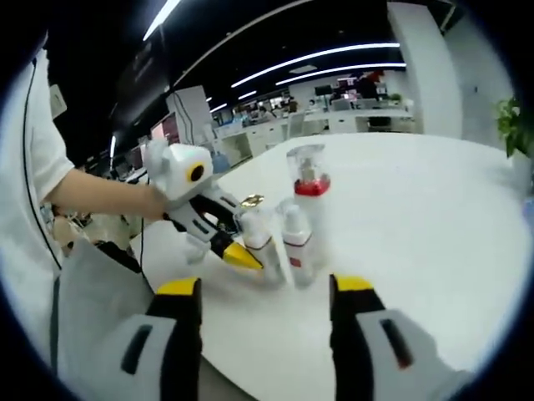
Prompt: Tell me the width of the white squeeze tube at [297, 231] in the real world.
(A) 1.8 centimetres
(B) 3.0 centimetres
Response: B

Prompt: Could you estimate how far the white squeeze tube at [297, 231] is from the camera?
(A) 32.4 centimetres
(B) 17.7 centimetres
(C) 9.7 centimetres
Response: B

